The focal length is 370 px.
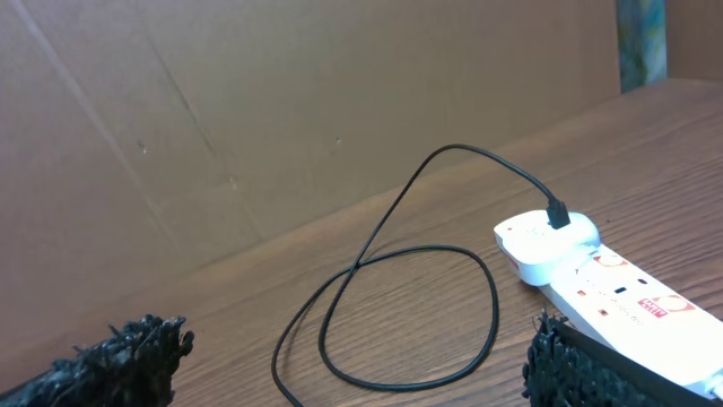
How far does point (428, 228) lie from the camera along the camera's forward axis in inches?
19.10

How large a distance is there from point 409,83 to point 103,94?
0.465 metres

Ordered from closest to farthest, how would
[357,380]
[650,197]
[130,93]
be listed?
[357,380] → [650,197] → [130,93]

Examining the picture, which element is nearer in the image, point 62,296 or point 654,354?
point 654,354

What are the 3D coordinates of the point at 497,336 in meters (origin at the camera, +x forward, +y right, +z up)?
(0.303, 0.116, -0.111)

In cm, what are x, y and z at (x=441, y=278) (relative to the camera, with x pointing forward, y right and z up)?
(39.1, 8.8, -8.2)

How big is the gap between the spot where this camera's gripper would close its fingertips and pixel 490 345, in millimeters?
242

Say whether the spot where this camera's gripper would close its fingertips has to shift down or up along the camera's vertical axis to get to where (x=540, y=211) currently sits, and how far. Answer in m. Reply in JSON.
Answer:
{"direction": "up", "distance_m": 0.025}

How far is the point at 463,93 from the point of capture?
1.933 feet

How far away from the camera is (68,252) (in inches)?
24.99

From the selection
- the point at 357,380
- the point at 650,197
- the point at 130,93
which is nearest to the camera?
the point at 357,380

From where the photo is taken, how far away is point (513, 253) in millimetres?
308

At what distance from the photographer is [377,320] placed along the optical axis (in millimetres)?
374

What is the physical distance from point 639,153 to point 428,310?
33.2cm

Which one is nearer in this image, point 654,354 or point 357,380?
point 654,354

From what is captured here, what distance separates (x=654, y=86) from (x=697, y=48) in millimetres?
68

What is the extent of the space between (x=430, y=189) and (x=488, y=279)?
0.787 feet

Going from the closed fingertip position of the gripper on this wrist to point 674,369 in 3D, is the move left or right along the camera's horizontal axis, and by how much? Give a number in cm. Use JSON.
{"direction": "right", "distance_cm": 17.9}

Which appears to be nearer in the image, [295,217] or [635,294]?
[635,294]

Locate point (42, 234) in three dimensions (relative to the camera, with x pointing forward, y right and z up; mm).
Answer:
(619, -539, -55)

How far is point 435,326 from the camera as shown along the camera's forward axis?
0.338 m

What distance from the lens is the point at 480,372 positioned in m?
0.281

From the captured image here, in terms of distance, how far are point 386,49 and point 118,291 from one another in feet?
2.098

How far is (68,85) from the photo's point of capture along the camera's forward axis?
0.536 m

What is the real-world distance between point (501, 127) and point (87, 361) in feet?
2.100

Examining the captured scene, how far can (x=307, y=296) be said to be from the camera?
18.06 inches

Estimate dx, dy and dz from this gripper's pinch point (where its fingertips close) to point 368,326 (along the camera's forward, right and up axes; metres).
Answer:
(0.278, 0.011, -0.091)
